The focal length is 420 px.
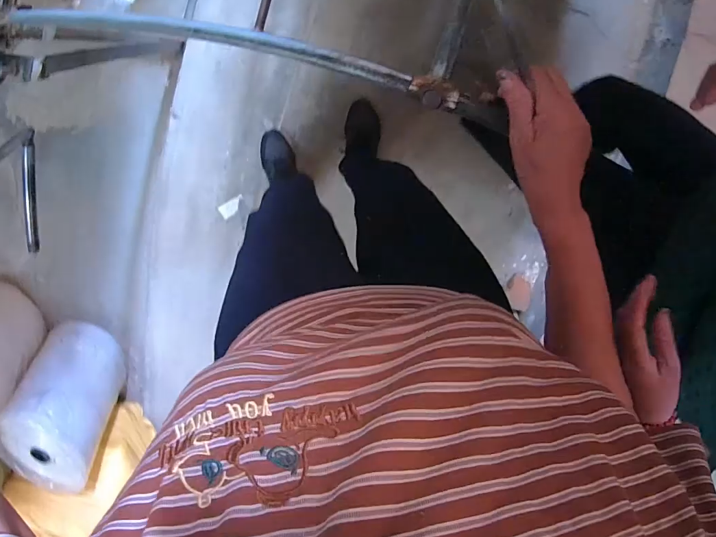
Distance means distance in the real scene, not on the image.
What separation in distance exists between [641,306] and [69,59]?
1637 mm

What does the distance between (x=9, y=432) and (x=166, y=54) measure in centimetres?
155.8

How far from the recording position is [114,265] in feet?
5.19

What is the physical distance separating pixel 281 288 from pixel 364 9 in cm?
85.4

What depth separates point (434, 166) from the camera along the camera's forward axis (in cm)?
117.0

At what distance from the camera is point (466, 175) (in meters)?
1.20

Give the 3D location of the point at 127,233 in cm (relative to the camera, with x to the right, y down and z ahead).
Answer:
(-92.7, -15.0, 152.0)

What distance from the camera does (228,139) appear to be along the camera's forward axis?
1276mm

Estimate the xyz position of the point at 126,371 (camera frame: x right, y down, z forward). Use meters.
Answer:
(-1.122, 0.499, 1.788)

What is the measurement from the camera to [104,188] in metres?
1.40

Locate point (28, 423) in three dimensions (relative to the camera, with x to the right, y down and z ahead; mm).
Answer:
(-1234, 582, 1149)

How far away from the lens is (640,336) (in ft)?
1.04

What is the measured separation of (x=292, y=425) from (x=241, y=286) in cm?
39.0

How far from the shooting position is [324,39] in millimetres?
1077

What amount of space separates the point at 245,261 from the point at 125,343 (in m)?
1.53

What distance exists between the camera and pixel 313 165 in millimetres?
1157

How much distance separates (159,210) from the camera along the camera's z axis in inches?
55.72

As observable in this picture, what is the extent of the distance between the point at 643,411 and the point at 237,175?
1.31 m
